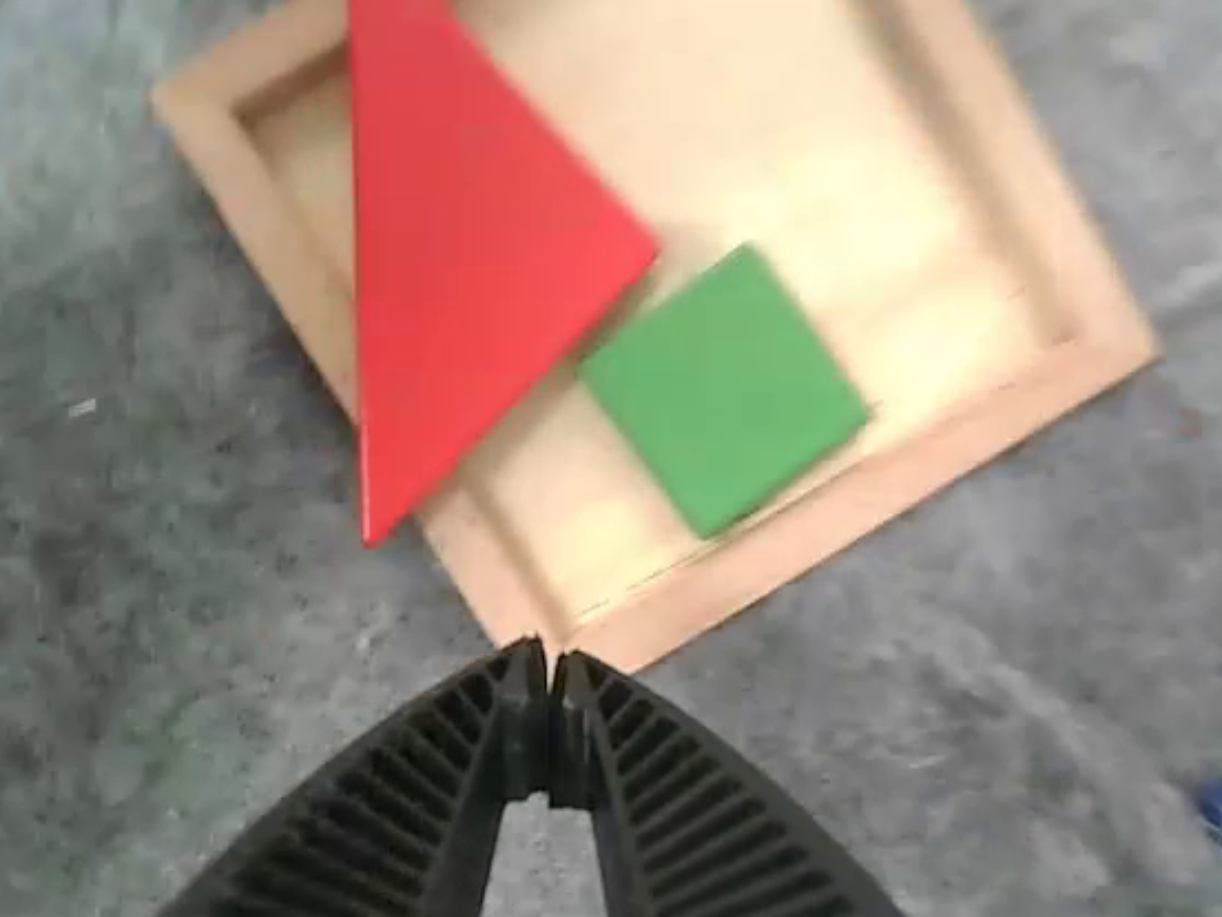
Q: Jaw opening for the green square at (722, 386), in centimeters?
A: I'd say 3 cm.
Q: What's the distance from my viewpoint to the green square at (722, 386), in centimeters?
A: Roughly 16 cm.
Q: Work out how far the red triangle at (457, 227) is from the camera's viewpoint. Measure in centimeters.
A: Estimated at 16 cm.
